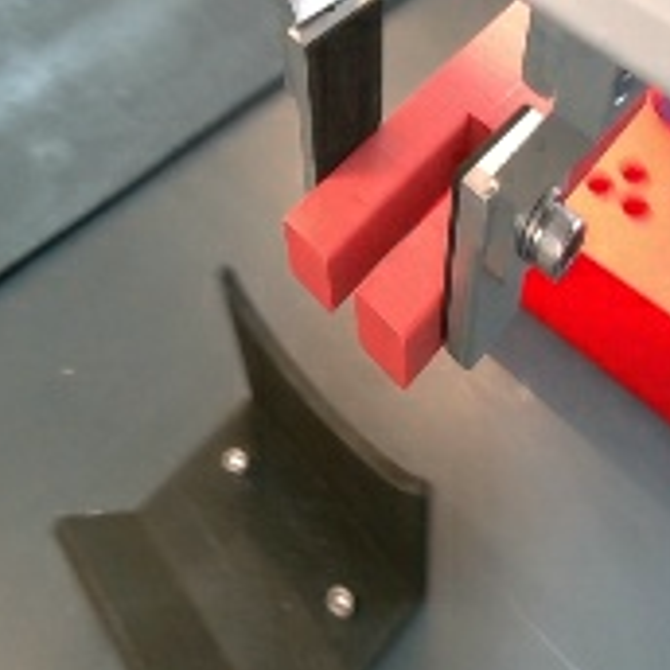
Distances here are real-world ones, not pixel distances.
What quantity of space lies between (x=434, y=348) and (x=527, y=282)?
0.21 metres

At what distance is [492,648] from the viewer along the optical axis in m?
0.25

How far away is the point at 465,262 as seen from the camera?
0.394 ft

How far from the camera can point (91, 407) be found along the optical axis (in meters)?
0.34

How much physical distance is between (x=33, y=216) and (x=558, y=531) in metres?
0.34

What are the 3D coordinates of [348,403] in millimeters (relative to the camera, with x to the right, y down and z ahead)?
(8, 27, 320)

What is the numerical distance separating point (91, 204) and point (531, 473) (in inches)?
11.88

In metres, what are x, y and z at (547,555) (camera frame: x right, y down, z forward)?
(0.097, 0.075, 0.268)

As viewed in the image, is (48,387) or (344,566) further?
(48,387)

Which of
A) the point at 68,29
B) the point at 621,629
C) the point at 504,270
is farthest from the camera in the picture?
the point at 68,29

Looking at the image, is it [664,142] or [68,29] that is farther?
[68,29]

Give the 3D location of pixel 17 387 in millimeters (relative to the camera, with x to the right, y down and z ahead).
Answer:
(-176, 22, 348)

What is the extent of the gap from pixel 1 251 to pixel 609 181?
35.6cm

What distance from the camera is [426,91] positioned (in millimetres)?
161

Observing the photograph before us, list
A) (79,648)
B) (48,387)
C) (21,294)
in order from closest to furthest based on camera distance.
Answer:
1. (79,648)
2. (48,387)
3. (21,294)

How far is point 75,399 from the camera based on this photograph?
1.117 ft

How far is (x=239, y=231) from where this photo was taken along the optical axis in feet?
1.29

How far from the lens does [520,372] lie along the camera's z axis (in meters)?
0.32

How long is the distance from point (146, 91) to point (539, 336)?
0.941 feet

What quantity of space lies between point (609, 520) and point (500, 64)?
0.597ft

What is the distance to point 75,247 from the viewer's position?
401 millimetres

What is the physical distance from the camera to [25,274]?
39.3 centimetres

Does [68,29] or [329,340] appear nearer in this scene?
[329,340]
